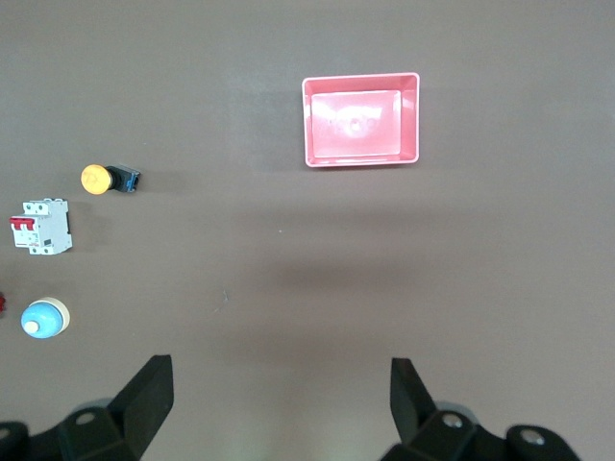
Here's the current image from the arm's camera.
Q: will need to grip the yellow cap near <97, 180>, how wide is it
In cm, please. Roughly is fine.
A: The yellow cap near <97, 180>: about 4 centimetres.
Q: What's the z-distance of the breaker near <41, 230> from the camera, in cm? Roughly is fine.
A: About 52 centimetres from the camera.
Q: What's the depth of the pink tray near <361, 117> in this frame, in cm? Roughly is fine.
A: Maybe 52 centimetres.
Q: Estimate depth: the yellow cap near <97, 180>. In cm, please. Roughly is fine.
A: 48 centimetres or so.
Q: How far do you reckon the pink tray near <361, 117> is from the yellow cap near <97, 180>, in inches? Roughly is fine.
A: approx 14 inches
